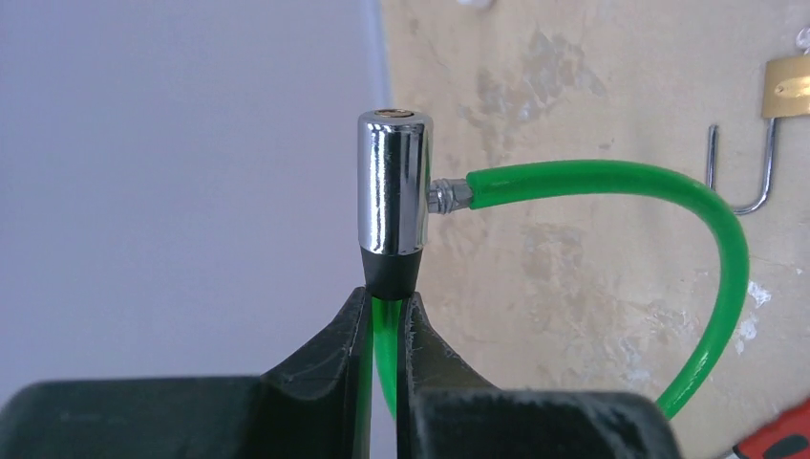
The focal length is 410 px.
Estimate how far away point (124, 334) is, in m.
0.458
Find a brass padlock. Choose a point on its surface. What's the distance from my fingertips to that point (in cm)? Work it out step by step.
Where the fingertips would meet: pixel (389, 300), depth: about 14.8 cm
Brass padlock: pixel (785, 99), depth: about 31.8 cm
Forward = object depth - fingertip depth = 31.8 - 14.8 = 17.0 cm
Right of the fingertips: about 30.0 cm
Down from the fingertips: about -12.8 cm
Distance = sqrt(forward^2 + right^2 + down^2) = sqrt(17.0^2 + 30.0^2 + (-12.8)^2) = 36.8 cm
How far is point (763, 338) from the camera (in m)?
0.362
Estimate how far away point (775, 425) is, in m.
0.357
